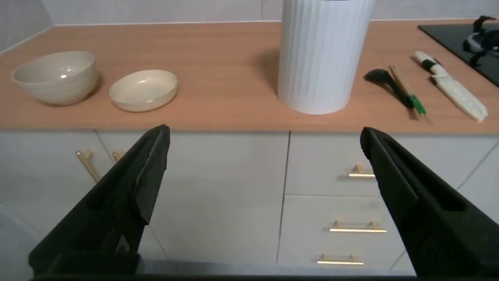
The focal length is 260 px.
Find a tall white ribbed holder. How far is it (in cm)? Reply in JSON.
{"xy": [323, 51], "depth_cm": 38.1}
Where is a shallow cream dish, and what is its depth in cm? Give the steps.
Location: (144, 89)
Edges: (110, 99), (177, 82)
Apparent size = sqrt((177 - 110)^2 + (99 - 82)^2) = 69 px
True size ≈ 12.9 cm
Distance from the camera = focal length * true size / apparent size = 260 * 12.9 / 69 = 48.6 cm
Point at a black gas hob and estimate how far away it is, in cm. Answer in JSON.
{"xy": [468, 35], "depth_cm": 70.9}
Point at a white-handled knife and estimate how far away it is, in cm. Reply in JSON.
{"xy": [451, 83], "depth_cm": 49.7}
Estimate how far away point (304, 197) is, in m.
0.607
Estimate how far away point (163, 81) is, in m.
0.538
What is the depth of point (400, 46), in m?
0.664
